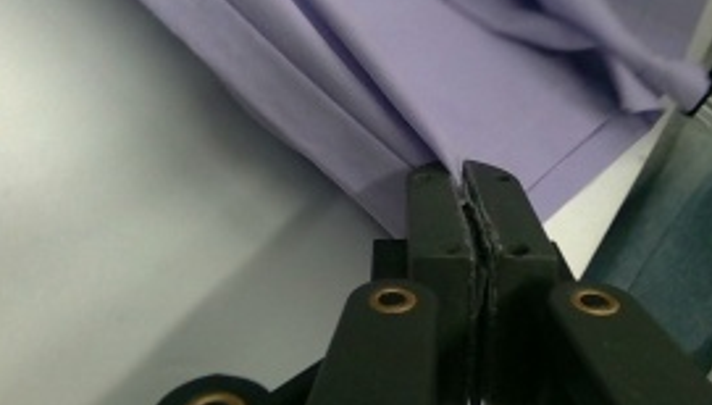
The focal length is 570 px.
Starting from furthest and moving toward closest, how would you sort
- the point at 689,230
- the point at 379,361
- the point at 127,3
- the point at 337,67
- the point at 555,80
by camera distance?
the point at 689,230 → the point at 555,80 → the point at 127,3 → the point at 337,67 → the point at 379,361

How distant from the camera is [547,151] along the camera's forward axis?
0.586 ft

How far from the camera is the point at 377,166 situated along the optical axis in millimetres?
126

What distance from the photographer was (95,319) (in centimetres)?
12.6

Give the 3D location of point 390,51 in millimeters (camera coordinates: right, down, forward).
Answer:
(11, -48, 180)

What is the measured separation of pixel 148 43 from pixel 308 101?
0.062 m

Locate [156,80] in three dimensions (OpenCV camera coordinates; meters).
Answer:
(-0.053, -0.033, 0.155)

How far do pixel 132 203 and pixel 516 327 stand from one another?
0.097m

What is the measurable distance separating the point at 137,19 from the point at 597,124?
0.148 meters

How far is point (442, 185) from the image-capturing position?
0.339ft

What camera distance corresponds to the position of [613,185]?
7.10 inches

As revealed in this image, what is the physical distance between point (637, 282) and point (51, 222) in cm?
26.0

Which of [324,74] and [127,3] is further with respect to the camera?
[127,3]

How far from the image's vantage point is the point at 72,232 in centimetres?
13.2

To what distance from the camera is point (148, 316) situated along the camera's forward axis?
0.128 meters

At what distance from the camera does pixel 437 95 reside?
177 millimetres

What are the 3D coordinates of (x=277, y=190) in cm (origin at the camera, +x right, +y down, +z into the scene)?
(-2.0, -0.3, 14.9)

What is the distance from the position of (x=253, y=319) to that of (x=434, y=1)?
12.4 centimetres

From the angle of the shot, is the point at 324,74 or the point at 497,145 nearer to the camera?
the point at 324,74

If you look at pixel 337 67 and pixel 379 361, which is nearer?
pixel 379 361

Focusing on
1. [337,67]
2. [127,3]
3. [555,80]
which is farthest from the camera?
[555,80]

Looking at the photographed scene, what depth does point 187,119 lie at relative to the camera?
0.498 ft

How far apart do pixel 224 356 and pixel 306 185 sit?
4.7 cm
